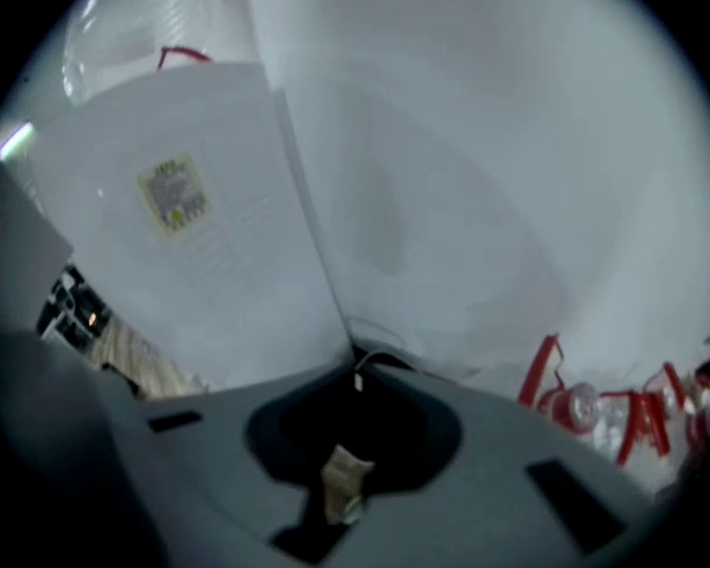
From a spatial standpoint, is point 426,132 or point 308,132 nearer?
point 426,132

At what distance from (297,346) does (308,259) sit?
17.0 cm

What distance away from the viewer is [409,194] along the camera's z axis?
192mm

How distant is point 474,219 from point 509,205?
42 mm

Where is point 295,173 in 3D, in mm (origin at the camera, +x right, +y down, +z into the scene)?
(-84, -157, 216)

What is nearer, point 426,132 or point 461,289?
point 426,132

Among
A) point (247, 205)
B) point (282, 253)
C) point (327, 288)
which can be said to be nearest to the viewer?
point (247, 205)

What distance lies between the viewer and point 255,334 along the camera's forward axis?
0.233 metres

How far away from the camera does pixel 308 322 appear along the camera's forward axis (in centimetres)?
33.3

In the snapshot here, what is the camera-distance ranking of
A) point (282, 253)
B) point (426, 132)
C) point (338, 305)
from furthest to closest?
point (338, 305) → point (282, 253) → point (426, 132)

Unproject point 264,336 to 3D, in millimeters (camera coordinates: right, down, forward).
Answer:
(-141, 82, 249)

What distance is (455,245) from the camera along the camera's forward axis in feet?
0.678

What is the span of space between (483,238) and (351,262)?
0.732 feet

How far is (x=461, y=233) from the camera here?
19.2 centimetres

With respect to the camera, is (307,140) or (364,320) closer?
(307,140)

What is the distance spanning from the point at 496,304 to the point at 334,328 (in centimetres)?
34.4

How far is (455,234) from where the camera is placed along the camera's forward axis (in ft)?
0.647

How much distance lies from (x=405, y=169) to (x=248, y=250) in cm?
21.2

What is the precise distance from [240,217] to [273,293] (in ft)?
0.386

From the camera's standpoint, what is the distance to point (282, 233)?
23.0 centimetres

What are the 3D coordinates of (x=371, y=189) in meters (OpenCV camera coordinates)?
(0.021, -0.124, 0.211)

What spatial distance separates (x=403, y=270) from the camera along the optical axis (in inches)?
11.08

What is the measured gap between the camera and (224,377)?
19.8 cm
